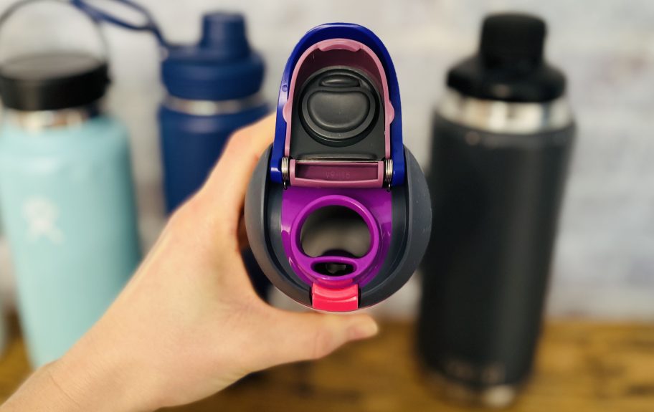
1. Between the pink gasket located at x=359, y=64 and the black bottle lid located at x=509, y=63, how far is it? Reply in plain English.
Straight line: 15.3 cm.
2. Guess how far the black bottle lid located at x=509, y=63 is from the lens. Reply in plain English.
The depth is 55.3 cm.
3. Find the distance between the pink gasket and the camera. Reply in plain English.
About 43.5 cm.
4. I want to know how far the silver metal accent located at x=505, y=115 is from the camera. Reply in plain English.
Roughly 54.9 cm from the viewpoint.
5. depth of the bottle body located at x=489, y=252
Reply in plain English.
That's 57.5 cm.
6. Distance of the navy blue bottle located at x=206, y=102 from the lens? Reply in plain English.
Estimated at 58.0 cm.
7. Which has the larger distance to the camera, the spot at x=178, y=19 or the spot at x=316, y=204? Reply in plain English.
The spot at x=178, y=19 is further away.
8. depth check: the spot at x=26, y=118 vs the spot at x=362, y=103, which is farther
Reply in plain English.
The spot at x=26, y=118 is the more distant one.
